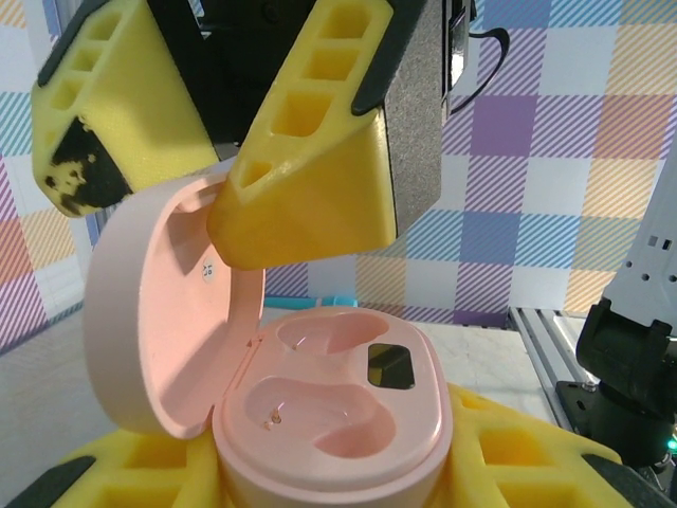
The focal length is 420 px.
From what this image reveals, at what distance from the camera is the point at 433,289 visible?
2.375ft

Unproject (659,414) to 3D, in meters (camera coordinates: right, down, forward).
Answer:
(0.271, 0.132, 0.340)

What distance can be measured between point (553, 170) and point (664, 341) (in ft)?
1.238

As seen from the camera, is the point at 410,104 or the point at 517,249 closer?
the point at 410,104

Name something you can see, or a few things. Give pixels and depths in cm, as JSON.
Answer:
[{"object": "pink charging case", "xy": [349, 424], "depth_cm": 7.5}]

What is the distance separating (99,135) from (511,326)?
683 mm

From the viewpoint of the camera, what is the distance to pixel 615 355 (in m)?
0.350

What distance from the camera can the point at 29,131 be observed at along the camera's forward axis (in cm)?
62.8

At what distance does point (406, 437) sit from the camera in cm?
6.9

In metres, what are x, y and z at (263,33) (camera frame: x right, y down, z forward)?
(-0.022, -0.072, 0.134)

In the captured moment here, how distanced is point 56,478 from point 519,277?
719 mm

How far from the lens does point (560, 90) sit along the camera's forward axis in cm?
59.6

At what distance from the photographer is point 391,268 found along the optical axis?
72.8 cm

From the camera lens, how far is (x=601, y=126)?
0.600 meters

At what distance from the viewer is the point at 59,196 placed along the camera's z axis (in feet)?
0.343

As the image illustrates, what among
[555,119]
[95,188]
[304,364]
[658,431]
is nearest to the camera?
[304,364]

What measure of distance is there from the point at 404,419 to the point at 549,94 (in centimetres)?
66.2

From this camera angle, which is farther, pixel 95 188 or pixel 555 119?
pixel 555 119
